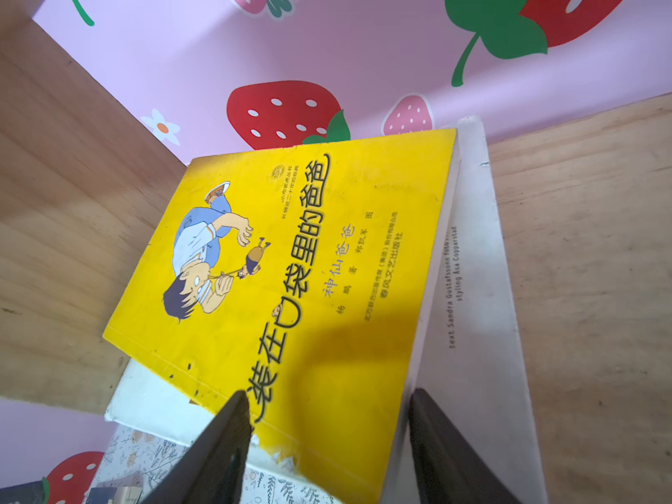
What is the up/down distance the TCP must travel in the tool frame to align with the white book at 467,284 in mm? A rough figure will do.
18 mm up
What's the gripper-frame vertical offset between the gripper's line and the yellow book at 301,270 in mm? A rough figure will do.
19 mm up
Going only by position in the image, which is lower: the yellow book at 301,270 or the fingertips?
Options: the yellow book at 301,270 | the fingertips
the fingertips
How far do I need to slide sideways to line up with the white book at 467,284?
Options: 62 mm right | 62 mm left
62 mm right
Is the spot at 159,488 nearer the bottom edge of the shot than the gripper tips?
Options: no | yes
yes
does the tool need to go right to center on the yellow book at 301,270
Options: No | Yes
No
